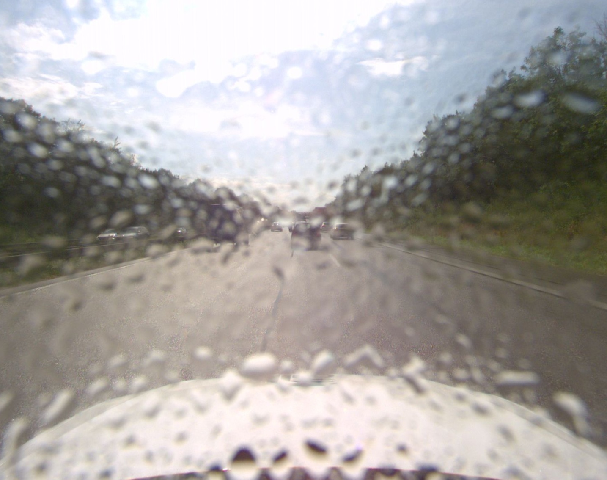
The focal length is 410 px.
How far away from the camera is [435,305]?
7.36 metres

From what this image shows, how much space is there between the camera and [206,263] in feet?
50.7

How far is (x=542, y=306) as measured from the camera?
7.08 metres

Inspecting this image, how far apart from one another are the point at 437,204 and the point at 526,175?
16467 millimetres

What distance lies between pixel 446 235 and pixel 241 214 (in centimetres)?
1653

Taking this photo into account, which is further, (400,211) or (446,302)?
(400,211)

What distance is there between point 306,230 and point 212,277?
11.6m

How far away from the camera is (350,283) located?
10038mm

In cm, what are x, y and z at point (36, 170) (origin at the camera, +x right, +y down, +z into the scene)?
(-4239, -1088, 6356)

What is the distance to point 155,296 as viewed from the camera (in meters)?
8.52

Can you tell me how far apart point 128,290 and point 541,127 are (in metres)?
26.8

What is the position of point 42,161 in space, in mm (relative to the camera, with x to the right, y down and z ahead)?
(-37466, -11118, 57529)

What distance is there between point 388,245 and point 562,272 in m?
13.5

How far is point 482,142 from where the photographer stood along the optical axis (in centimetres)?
3189

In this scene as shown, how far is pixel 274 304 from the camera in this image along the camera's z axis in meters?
7.57

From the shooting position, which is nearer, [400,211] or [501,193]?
[501,193]

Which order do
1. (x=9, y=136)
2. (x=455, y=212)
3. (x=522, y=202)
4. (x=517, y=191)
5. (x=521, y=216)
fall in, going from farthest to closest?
1. (x=9, y=136)
2. (x=455, y=212)
3. (x=517, y=191)
4. (x=522, y=202)
5. (x=521, y=216)

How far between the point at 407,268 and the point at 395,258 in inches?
141

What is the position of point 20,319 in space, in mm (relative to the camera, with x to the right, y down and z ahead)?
(-4585, 1264, 6630)

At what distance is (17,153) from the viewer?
55.7 metres

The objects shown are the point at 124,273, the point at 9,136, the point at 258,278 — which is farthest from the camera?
the point at 9,136

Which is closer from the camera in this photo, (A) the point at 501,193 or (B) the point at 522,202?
(B) the point at 522,202

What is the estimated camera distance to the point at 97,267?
14.4 m
